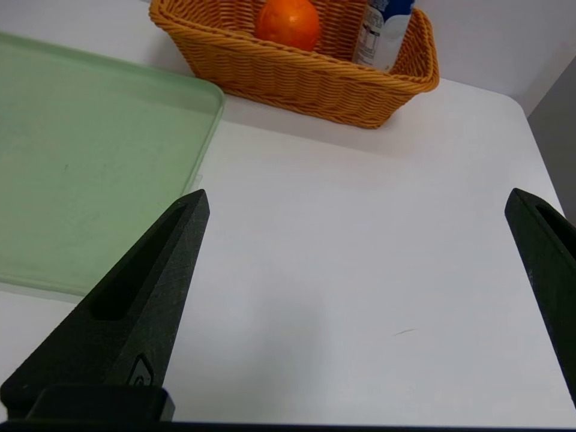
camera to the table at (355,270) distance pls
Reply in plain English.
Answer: Its depth is about 332 mm.
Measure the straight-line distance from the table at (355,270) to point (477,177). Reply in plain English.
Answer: 212 mm or so.
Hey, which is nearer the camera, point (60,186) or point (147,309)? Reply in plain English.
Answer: Point (147,309), I think.
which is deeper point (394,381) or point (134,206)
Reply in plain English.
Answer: Farther: point (134,206)
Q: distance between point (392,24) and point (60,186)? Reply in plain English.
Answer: It comes to 349 mm.
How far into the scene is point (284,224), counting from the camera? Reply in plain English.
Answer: Estimated at 351 mm.
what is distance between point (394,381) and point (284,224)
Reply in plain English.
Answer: About 158 mm apart.
